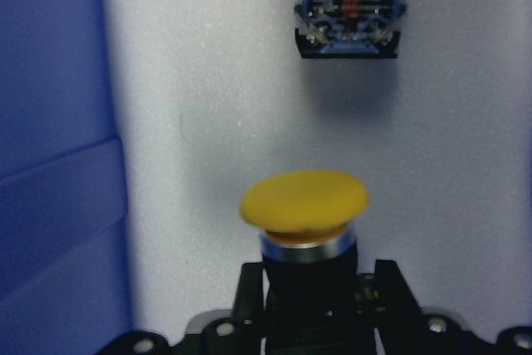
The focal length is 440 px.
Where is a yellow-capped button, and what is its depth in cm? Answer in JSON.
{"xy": [302, 202], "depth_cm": 13.0}
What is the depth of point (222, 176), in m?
0.185
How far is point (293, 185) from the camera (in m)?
0.146
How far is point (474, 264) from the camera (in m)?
0.186
